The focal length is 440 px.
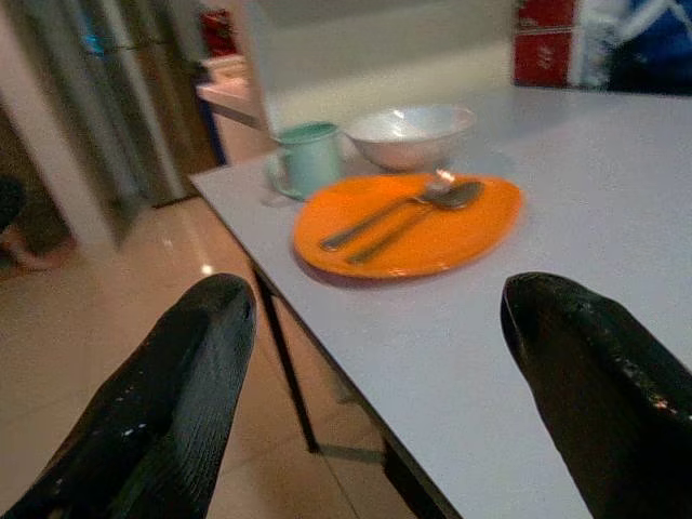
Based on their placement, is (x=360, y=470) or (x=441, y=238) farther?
(x=360, y=470)

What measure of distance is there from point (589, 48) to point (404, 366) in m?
0.84

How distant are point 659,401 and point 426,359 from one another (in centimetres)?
23.4

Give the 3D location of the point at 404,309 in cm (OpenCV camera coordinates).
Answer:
(4.5, 4.2, 33.7)

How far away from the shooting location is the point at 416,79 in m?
0.91

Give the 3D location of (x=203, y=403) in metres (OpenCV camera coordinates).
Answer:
(-0.023, 0.024, 0.070)

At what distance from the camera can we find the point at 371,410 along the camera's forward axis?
0.888 ft

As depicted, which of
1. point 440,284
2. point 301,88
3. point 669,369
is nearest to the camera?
point 669,369

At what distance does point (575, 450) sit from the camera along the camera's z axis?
2.84 inches

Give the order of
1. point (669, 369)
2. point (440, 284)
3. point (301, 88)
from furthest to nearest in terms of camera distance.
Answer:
point (301, 88), point (440, 284), point (669, 369)

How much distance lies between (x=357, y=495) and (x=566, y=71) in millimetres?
978

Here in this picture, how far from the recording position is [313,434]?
1.05 meters

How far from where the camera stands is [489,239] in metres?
0.38

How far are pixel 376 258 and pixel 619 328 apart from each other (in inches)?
12.66

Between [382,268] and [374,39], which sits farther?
[374,39]

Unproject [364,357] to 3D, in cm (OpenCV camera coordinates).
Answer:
(1.3, 7.1, 30.3)

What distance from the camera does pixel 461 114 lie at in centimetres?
58.0

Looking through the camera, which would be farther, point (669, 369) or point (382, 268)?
point (382, 268)

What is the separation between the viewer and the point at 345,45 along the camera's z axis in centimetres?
83.5

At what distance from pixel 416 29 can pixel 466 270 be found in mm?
689

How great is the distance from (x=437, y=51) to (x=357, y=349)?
0.79m

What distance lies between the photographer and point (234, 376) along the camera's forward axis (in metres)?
0.09

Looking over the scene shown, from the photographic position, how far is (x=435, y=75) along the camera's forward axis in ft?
3.02
